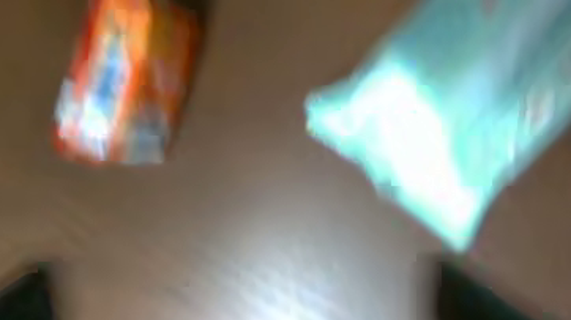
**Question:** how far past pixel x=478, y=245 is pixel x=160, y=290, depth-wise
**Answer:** about 49 mm

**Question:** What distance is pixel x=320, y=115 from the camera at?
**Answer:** about 240 mm

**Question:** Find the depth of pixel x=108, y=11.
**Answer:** about 225 mm

